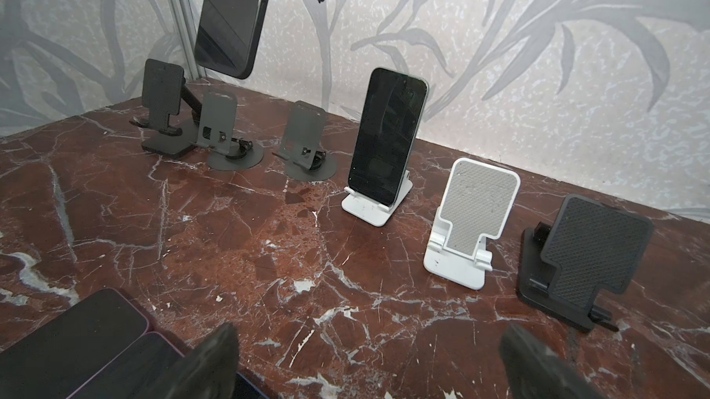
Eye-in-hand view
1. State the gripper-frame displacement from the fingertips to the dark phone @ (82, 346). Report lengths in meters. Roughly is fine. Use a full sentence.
The end effector reaches the dark phone @ (82, 346) with its fingertips after moving 0.23 m left, 0.11 m down and 0.07 m forward.
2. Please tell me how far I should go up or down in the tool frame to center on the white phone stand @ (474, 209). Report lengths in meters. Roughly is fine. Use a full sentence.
The up/down move of the end effector in its own frame that lines it up with the white phone stand @ (474, 209) is 0.06 m down.
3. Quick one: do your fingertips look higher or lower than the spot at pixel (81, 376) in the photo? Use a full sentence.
In the photo, the fingertips appear higher than the spot at pixel (81, 376).
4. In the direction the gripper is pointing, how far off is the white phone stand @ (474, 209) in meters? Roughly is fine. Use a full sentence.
To be level with the white phone stand @ (474, 209), the gripper must still advance 0.18 m.
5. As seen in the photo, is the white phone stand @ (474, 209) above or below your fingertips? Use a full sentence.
The white phone stand @ (474, 209) appears above the fingertips in the photo.
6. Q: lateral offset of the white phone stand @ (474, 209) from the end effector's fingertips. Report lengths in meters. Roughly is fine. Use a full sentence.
Laterally, the white phone stand @ (474, 209) lies away from the gripper tips by 0.11 m right.
